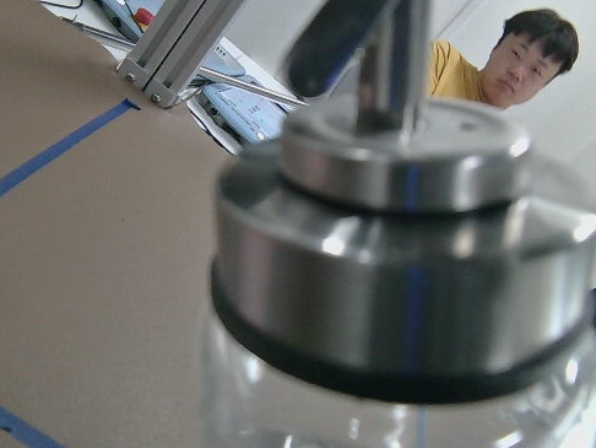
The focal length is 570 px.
Is it the spot at 9,177 or the spot at 473,80 that's closer to the camera? the spot at 9,177
What is the direct line distance between the spot at 488,7 and the spot at 473,80? roughly 32.7 inches
So how far away from us is the spot at 60,406 in this picture? roughly 12.0 inches
how far is the spot at 461,12 from the spot at 194,225 in real life roughly 83.4 inches
What distance is the spot at 193,334 from the camera at? roughly 16.0 inches
need distance the spot at 9,177 to the spot at 60,406 roughly 6.8 inches
